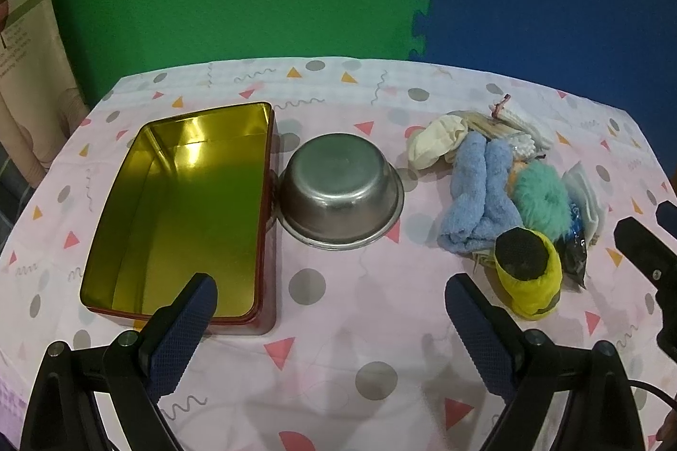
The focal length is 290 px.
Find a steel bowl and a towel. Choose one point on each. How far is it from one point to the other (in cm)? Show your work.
Steel bowl: pixel (339, 195), depth ~ 24.5 cm
Towel: pixel (482, 210), depth ~ 22.8 cm
Gap across the image ~ 12.3 cm
Depth gap = 24.5 - 22.8 = 1.7 cm
Total distance = sqrt(gap across the image**2 + depth gap**2) = sqrt(12.3**2 + 1.7**2) = 12.4 cm
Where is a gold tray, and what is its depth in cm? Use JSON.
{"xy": [188, 206], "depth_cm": 29.1}
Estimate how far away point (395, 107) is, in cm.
37.5
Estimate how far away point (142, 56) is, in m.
0.486
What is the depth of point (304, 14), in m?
0.415
